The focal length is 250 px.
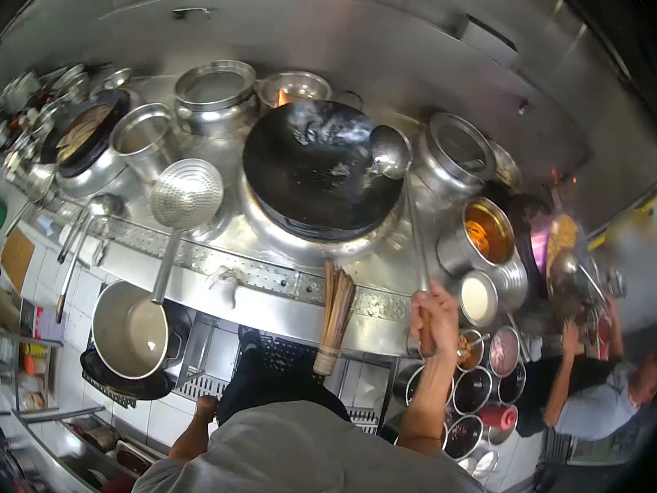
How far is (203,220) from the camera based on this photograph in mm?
678

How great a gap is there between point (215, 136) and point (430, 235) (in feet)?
2.823

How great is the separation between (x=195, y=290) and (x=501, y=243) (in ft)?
2.985

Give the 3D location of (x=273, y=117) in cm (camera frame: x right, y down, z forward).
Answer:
(-16.1, -38.6, 67.9)

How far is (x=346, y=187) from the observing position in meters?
0.728

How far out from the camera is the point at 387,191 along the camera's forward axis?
746 millimetres

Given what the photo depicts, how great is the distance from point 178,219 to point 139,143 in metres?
0.313

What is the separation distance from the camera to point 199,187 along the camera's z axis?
68.2 cm

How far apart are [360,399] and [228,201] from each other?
123.8 cm

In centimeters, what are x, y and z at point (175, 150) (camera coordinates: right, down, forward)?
(-54.8, -34.6, 74.2)

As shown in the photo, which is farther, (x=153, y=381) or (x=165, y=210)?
(x=153, y=381)

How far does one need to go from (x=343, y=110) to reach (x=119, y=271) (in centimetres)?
84.4

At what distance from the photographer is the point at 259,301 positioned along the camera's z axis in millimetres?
624

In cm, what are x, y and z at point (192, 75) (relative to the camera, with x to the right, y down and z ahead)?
(-49.2, -63.1, 67.4)

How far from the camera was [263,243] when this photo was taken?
2.431 feet

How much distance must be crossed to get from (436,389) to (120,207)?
1019mm

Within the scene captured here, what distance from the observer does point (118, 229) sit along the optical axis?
622mm

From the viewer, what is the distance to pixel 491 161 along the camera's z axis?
832mm

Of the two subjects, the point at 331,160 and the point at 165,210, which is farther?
the point at 331,160

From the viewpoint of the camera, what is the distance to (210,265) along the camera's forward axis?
66.7 centimetres
